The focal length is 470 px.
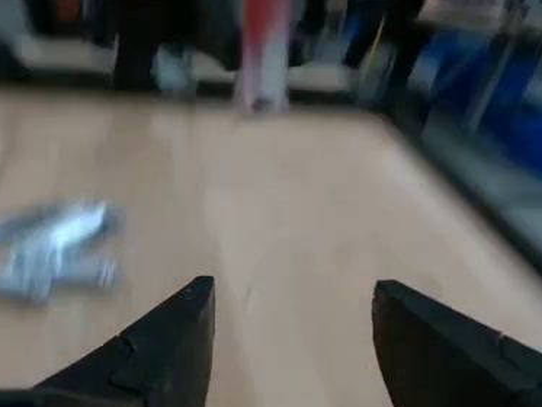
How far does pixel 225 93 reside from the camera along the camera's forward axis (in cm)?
65.5

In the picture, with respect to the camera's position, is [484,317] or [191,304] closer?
[191,304]

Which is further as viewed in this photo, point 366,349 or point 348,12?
point 366,349

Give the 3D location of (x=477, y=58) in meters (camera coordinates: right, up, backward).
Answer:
(1.354, 0.951, -3.177)

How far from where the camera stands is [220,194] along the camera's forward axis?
470 mm

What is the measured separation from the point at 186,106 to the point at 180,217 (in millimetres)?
255

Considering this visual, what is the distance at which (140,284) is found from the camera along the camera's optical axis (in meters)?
0.346

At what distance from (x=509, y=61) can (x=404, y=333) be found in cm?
347.6

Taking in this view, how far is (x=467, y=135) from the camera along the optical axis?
124.86 inches

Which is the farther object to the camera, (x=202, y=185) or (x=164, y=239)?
(x=202, y=185)

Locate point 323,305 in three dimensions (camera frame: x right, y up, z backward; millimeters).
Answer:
(40, -80, -366)

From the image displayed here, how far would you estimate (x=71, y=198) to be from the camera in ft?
1.363

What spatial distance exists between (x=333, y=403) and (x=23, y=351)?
0.642 feet

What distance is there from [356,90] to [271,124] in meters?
0.189

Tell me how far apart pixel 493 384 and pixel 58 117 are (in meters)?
0.566

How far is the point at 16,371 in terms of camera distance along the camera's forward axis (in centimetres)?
26.7

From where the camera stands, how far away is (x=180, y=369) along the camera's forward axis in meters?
0.072

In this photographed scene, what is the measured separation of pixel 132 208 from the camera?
42.1 cm

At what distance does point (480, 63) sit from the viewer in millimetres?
3168

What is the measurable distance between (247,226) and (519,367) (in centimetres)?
37.2

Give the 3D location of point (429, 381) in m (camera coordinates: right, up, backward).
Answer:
(0.026, -0.029, -0.078)

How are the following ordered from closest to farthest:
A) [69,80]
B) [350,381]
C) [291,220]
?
[350,381] → [291,220] → [69,80]

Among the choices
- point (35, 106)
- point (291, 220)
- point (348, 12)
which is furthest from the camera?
point (35, 106)
